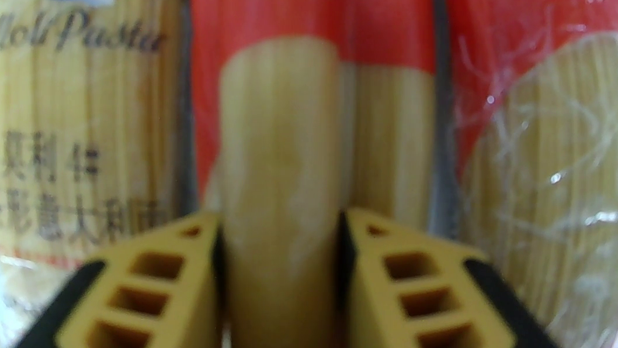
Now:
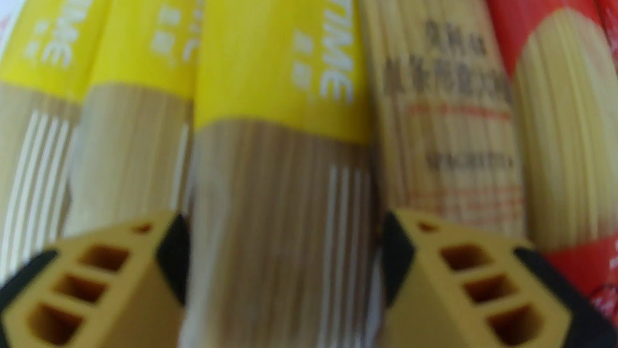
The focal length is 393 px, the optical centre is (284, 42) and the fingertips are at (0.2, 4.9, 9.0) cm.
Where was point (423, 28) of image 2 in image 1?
[4, 143]
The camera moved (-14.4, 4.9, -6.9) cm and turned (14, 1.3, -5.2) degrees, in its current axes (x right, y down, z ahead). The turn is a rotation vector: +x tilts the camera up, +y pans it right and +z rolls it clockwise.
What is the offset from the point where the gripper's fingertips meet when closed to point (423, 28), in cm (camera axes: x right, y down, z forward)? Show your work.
In image 1: (4, 143)
Lens distortion: too large to triangulate
Estimated depth ~ 15.2 cm
Right of the camera ~ 5.6 cm
Down from the camera ~ -0.5 cm
Offset = (right, down, depth) - fingertips = (5.6, -0.5, 15.2) - (0.2, 4.9, 9.0) = (5.4, -5.4, 6.2) cm
Between the fingers? no
